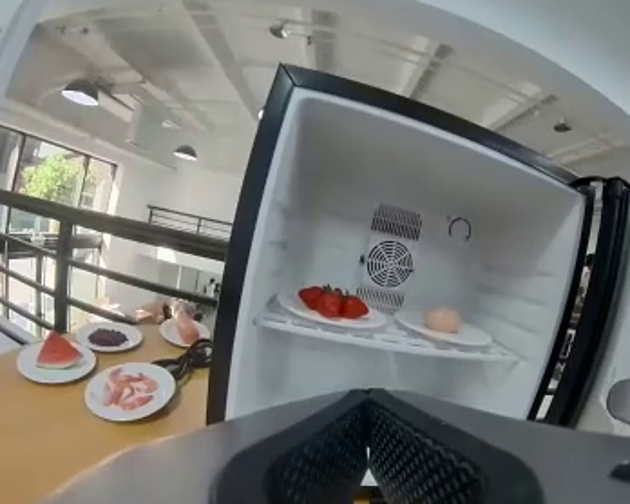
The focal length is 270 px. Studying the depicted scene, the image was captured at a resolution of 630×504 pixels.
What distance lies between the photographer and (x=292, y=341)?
0.46 m

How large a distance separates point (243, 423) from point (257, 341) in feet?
0.80

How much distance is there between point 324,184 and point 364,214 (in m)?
0.08

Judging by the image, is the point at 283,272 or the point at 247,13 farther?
the point at 247,13

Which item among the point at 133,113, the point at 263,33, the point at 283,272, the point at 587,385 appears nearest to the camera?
the point at 587,385

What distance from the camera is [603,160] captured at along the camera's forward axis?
98.31 inches

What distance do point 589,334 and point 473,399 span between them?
8.72 inches

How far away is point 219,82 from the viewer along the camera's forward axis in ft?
12.79

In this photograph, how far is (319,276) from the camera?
0.46 meters

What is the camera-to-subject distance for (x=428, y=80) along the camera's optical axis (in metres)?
3.10

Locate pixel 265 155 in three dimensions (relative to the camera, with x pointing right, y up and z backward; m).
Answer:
(-0.046, 0.087, -0.243)

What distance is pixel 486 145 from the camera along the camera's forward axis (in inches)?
9.33

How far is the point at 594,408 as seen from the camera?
194mm

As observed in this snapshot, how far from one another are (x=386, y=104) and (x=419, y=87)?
12.955ft

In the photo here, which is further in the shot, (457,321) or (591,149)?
(591,149)

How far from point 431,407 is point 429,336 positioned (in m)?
0.27

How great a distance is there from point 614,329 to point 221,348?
43.8 cm

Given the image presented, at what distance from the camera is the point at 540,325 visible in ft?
0.90

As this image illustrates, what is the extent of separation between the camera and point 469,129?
23.7 centimetres

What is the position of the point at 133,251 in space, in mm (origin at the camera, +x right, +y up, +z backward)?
(-3377, 30, -4755)

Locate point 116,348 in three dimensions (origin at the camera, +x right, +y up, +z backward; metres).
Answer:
(-0.425, -0.198, -0.514)

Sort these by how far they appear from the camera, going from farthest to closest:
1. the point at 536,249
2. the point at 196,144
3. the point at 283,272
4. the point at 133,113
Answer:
the point at 196,144
the point at 133,113
the point at 283,272
the point at 536,249
